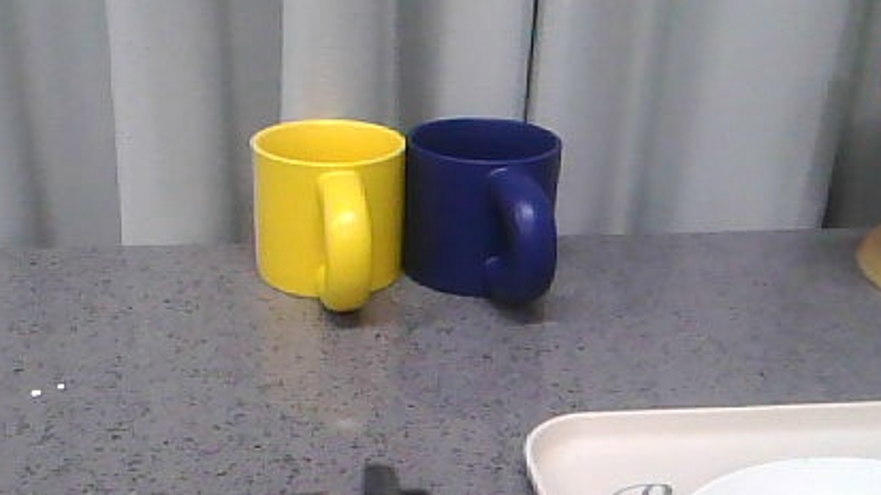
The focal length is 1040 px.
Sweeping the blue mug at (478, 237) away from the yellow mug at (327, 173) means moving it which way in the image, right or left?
Right.
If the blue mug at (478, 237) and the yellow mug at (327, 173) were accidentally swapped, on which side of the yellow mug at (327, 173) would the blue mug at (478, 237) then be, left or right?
Left.
